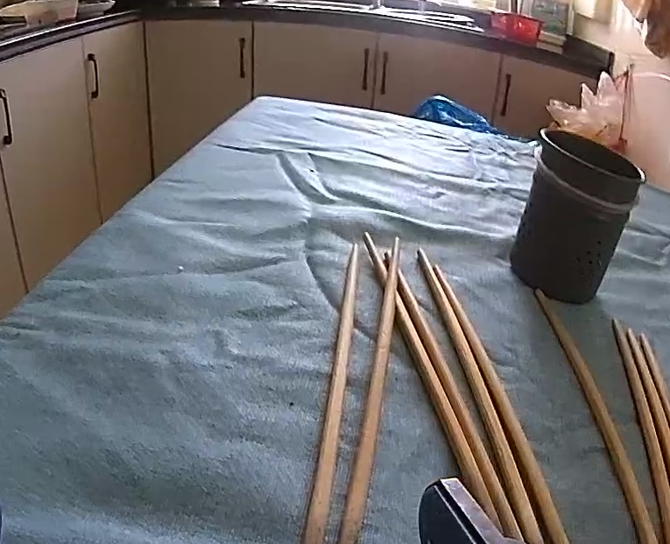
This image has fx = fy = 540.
Does point column 337, row 478 or point column 587, row 41 sit farther from the camera?
point column 587, row 41
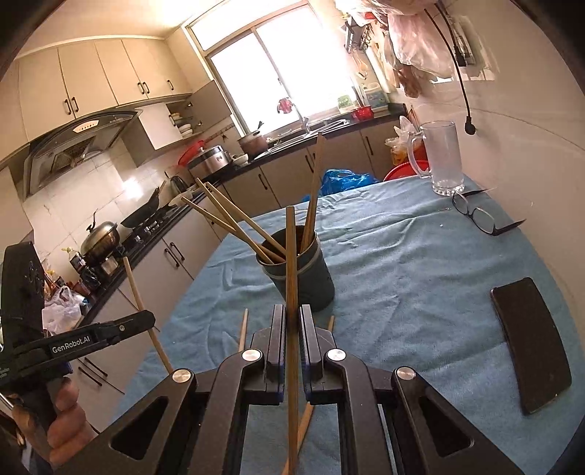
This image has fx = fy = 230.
Does the table at column 402, row 263 or point column 403, row 102 sit farther from the camera?
point column 403, row 102
